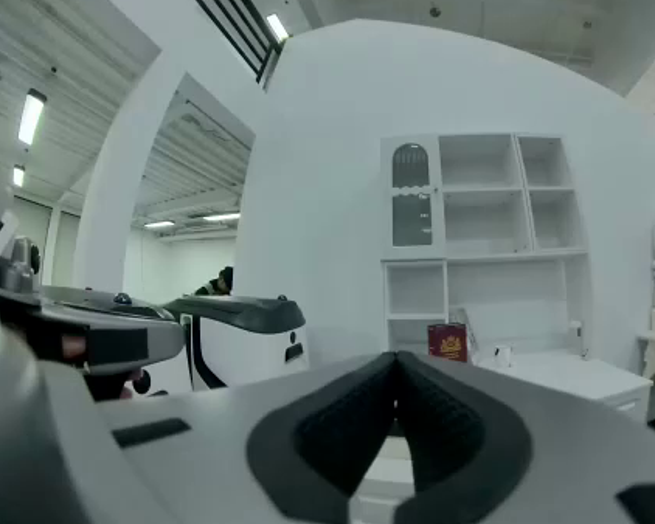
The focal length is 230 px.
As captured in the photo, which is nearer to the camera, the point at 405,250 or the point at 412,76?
the point at 405,250

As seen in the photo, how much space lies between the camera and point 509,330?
964 mm

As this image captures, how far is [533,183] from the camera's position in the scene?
0.92 metres

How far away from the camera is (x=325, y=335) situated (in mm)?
1419

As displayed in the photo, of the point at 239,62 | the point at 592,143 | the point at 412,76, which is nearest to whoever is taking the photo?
the point at 592,143

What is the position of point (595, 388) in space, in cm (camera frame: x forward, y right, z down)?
(40.9, 83.1, 47.3)

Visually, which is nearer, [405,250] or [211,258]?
[405,250]

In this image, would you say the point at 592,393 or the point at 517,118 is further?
the point at 517,118

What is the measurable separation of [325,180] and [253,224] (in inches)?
24.52

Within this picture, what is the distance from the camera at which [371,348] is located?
128.7 cm

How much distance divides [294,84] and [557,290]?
2558 millimetres

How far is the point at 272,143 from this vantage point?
179.7cm

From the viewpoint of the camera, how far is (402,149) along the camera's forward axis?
1049 millimetres

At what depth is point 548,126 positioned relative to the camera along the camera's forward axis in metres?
0.90

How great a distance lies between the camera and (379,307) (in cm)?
128.9

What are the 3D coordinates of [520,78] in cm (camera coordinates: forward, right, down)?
(98.6, 129.3, -133.1)

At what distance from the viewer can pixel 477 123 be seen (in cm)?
111.6

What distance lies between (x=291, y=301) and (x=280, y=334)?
0.19 m

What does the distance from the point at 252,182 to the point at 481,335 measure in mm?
1896

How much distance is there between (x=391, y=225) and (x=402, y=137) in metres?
0.48

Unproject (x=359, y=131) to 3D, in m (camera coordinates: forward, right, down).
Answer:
(1.466, 0.182, -0.901)

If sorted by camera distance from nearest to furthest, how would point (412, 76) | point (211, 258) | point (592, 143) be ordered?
point (592, 143) < point (412, 76) < point (211, 258)

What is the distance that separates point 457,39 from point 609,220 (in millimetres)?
1850
